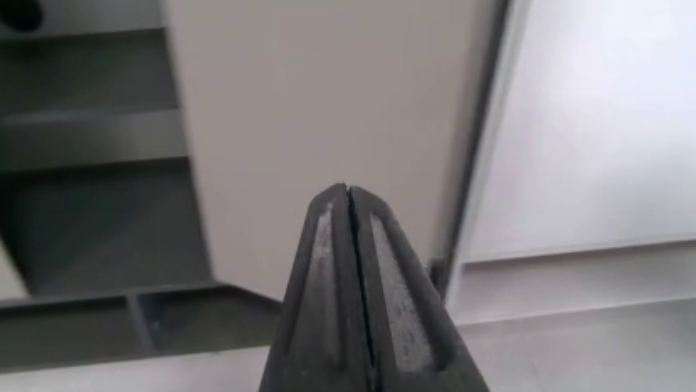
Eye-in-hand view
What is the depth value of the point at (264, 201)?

Approx. 410 millimeters

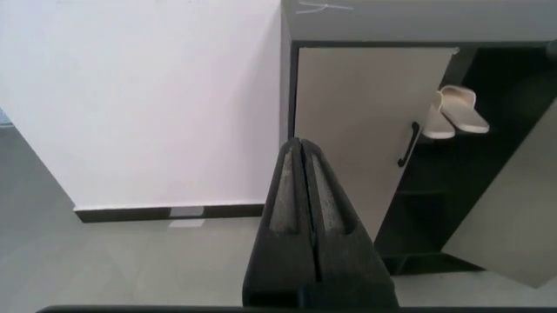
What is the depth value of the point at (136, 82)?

Approx. 566 millimeters

